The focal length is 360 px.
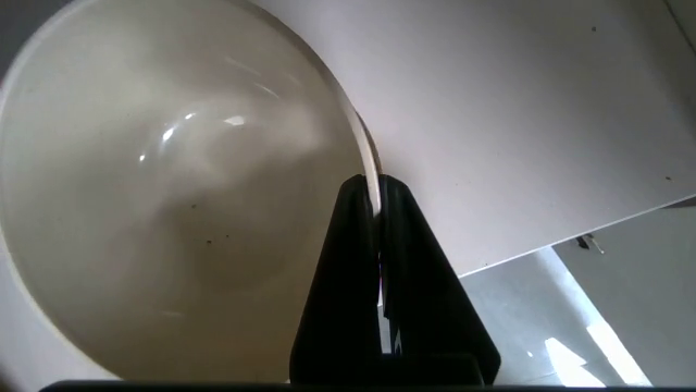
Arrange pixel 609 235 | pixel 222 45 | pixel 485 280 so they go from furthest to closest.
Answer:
pixel 485 280 > pixel 609 235 > pixel 222 45

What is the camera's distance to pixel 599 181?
176 mm

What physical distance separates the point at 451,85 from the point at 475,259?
9.5cm

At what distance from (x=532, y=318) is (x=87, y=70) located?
0.62 m

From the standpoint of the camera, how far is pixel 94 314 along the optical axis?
15.5cm

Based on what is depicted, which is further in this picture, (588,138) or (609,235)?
(609,235)

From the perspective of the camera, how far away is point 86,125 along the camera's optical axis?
0.524ft

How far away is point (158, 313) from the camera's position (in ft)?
0.55

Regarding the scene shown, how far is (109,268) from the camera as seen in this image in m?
0.17

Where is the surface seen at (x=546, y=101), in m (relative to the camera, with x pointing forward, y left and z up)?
(0.185, -0.104, 0.048)

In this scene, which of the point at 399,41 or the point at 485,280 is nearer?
the point at 399,41

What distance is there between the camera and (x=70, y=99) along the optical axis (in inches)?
5.93

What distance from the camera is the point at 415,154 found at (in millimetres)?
198

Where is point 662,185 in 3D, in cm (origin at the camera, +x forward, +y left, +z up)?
(16.9, -15.1, 0.4)

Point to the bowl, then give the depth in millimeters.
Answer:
(163, 207), 183 millimeters

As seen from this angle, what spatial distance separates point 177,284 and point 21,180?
0.08 m

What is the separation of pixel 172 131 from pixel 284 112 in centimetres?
6.0

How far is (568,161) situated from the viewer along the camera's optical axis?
18.0 centimetres
